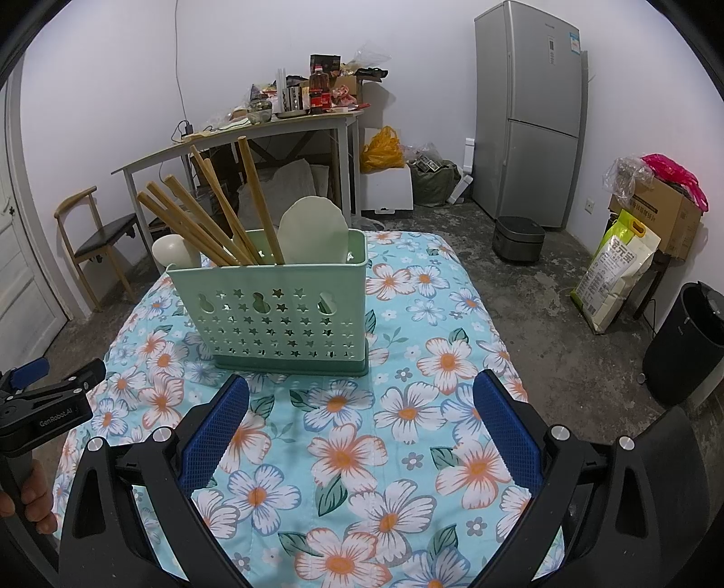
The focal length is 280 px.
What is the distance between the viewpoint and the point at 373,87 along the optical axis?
1.659m

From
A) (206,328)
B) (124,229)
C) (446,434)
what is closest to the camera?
(446,434)

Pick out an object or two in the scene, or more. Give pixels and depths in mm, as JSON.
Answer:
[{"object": "table", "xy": [407, 452], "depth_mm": 216}]

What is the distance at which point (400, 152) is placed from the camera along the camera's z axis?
1.752 m

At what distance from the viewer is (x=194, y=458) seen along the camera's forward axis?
61mm

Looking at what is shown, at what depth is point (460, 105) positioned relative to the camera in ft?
5.470

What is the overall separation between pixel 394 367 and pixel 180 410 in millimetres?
241

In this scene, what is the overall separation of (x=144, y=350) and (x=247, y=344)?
182 millimetres

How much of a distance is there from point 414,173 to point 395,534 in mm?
1959

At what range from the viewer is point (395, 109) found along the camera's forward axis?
1.763 metres

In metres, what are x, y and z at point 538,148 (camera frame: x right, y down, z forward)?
(1.151, -0.966, 1.316)

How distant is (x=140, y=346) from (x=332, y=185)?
1493 millimetres

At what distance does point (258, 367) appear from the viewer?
0.956 feet

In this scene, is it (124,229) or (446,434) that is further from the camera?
(124,229)

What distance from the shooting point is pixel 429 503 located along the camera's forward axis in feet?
0.579

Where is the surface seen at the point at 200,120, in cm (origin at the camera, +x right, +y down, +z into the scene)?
(-140.6, -158.7, 179.6)

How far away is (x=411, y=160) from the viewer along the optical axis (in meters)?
1.824

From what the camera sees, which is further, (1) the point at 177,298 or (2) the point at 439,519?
(1) the point at 177,298
